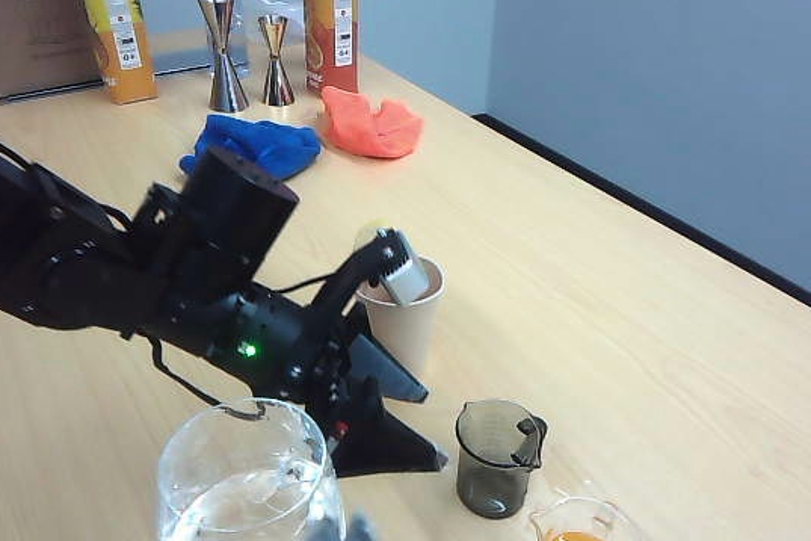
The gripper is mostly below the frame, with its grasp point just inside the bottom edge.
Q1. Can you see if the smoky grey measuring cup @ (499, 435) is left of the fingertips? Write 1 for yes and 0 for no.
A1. 0

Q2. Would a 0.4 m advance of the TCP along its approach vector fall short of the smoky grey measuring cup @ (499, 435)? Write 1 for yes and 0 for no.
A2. 0

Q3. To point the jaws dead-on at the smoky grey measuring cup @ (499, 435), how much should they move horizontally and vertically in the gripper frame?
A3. right 0.066 m, down 0.273 m

